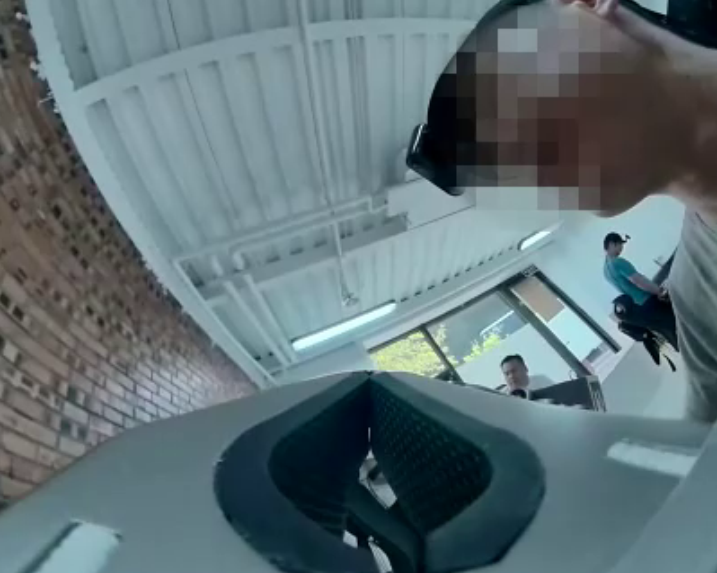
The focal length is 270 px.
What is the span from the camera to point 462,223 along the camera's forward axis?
3134 millimetres

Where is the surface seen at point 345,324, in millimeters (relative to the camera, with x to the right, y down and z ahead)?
(-135, 412, 2974)

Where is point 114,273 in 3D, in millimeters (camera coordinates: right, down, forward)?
(-1225, -4, 1106)

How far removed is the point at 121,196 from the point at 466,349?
4237mm

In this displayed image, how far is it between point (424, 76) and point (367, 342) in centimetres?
330.2

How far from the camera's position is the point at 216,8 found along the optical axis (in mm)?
919

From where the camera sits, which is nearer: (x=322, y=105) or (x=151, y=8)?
(x=151, y=8)

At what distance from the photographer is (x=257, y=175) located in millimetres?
1823

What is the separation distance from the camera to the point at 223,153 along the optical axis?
5.266 feet

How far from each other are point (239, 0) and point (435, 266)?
348.3 cm

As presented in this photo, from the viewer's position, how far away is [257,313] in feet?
8.405

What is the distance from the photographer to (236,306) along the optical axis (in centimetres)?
252.9

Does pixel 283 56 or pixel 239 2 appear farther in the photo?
pixel 283 56

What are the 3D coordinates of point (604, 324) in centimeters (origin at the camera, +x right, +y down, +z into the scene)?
(373.3, 76.3, 337.4)

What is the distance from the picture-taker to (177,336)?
1616 mm

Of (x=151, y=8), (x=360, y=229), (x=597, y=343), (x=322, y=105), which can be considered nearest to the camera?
(x=151, y=8)

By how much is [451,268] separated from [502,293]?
121.2 centimetres

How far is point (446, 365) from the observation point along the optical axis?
3.781m

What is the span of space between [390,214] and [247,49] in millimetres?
1609

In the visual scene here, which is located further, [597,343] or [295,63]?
[597,343]

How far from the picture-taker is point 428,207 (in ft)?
7.554

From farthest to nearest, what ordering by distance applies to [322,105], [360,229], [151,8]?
[360,229], [322,105], [151,8]

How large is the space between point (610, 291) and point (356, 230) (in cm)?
394.8
